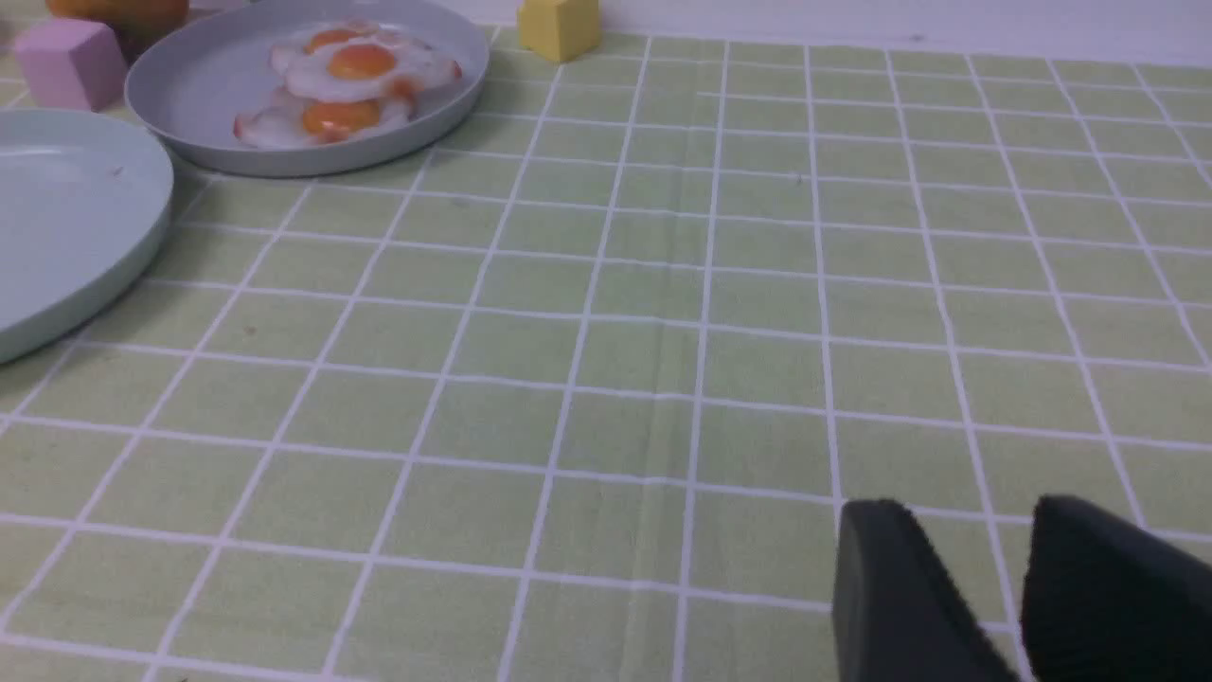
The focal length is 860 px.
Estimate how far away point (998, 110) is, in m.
0.467
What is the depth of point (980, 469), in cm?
28.9
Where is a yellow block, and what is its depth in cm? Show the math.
Pixel: (570, 36)
Edges: (518, 31), (600, 31)
Apparent size = 600 - 518 = 82 px
True size ≈ 4.9 cm
Distance = focal length · true size / apparent size = 860 · 4.9 / 82 = 51.4 cm
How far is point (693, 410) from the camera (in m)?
0.307
